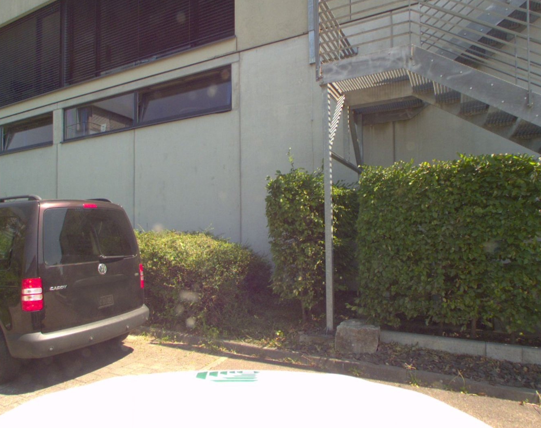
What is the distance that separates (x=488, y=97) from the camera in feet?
14.1

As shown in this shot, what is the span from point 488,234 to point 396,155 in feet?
9.46

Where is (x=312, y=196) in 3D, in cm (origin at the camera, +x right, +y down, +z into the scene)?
(50, -22, 516)

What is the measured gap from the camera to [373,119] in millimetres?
6942

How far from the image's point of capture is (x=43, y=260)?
3.56 meters

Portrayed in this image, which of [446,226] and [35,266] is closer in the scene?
[35,266]

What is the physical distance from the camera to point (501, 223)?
4119 millimetres

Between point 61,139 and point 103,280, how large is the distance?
25.9ft

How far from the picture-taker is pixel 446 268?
4.41 meters

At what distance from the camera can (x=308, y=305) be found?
197 inches

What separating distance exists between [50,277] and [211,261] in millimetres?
2251

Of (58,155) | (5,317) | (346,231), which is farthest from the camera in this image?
(58,155)

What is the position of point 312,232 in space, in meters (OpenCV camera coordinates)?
(0.51, 0.24, 5.21)

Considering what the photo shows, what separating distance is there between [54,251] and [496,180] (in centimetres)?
434

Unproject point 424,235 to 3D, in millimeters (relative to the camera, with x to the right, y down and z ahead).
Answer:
(1601, 233, 4439)

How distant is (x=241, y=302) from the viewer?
5.58 meters

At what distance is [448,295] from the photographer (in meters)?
4.55

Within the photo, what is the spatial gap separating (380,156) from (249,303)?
10.9ft

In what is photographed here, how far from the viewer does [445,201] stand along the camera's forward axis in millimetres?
4345

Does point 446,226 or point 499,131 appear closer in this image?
point 446,226

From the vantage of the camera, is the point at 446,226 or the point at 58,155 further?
the point at 58,155

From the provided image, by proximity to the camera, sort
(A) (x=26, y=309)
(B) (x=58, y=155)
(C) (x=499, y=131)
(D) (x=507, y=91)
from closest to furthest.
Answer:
(A) (x=26, y=309), (D) (x=507, y=91), (C) (x=499, y=131), (B) (x=58, y=155)

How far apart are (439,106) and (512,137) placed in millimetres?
906
